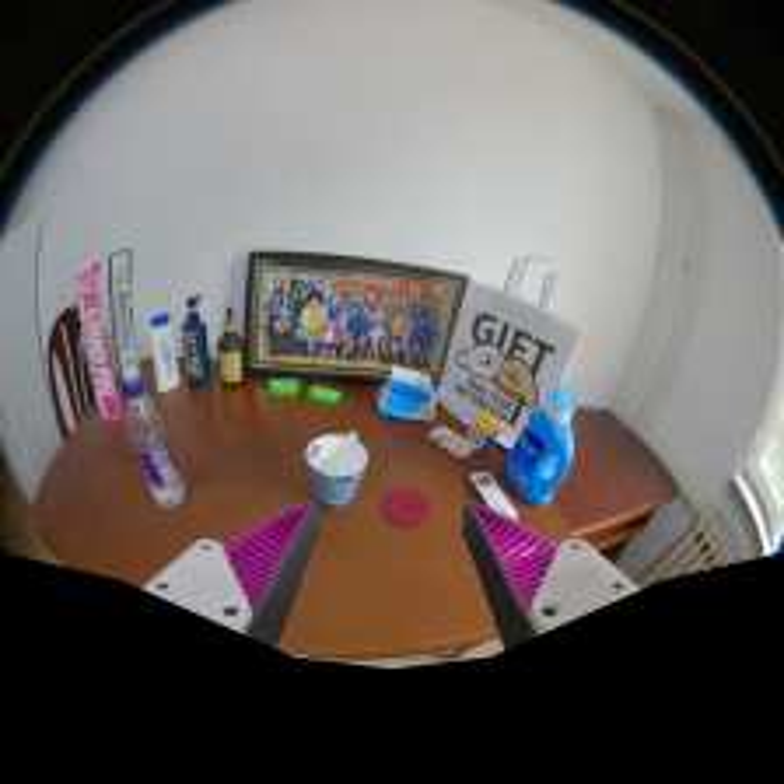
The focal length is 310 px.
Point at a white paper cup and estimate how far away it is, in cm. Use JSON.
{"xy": [337, 463], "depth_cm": 51.0}
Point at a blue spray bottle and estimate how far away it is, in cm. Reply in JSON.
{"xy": [544, 456], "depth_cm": 53.8}
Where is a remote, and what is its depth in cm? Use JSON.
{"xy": [488, 488], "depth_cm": 56.8}
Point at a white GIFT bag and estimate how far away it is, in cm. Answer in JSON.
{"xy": [509, 355], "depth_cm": 66.3}
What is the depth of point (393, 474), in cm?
58.7
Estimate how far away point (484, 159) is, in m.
0.675
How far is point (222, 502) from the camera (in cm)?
43.7
